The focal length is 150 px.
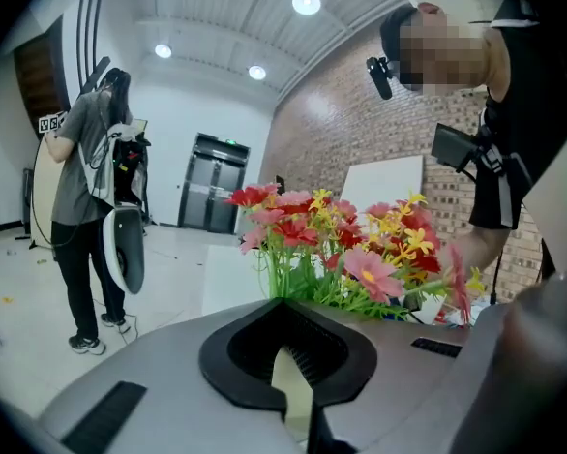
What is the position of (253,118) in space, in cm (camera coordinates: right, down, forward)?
(-112.3, -403.0, 466.0)

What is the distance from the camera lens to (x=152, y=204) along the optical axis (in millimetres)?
3615

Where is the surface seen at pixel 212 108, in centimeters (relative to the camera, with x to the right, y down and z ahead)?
(-240.7, -402.6, 389.4)

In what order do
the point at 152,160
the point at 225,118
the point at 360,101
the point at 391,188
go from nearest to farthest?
the point at 391,188, the point at 360,101, the point at 152,160, the point at 225,118

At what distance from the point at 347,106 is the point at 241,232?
13.547 feet

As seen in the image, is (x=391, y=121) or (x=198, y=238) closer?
(x=391, y=121)

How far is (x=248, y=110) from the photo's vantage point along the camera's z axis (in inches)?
177.19

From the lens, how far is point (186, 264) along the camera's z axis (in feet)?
6.33

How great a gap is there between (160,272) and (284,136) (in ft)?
13.68

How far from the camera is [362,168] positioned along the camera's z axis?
157.8 cm

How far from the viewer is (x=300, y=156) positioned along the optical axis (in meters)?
2.93

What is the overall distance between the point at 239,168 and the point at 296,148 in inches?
102.39

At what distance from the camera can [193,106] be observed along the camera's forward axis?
3585mm

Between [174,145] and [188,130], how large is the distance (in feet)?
2.20

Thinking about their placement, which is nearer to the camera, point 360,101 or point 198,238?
point 360,101

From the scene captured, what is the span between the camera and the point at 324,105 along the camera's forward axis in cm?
238.2

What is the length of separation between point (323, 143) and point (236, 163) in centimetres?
351.0

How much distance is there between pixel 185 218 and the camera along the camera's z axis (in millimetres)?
4291

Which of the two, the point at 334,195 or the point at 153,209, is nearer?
the point at 334,195

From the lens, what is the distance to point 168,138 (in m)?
3.48

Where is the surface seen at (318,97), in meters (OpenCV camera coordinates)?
(0.787, -2.881, 2.582)

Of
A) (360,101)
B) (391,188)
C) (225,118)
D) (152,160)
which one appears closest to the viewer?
(391,188)

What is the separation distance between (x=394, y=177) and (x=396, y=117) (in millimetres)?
826
